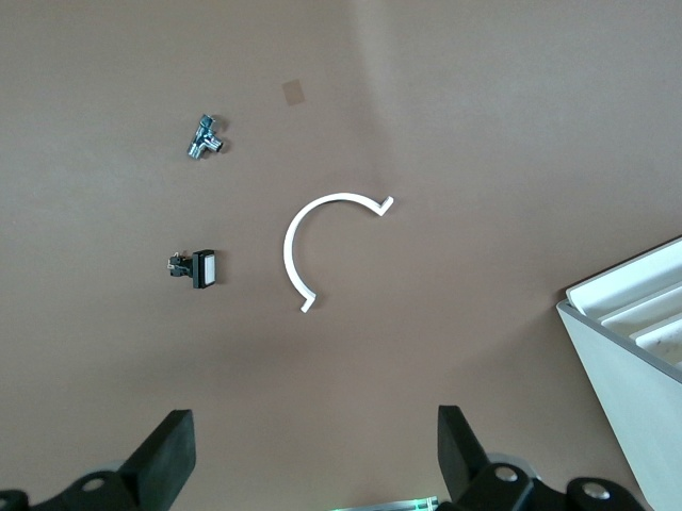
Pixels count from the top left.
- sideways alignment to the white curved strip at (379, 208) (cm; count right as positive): 5.7
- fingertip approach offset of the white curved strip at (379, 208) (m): 0.401
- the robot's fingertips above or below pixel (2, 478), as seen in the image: above
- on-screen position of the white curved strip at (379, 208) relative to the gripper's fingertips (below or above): above
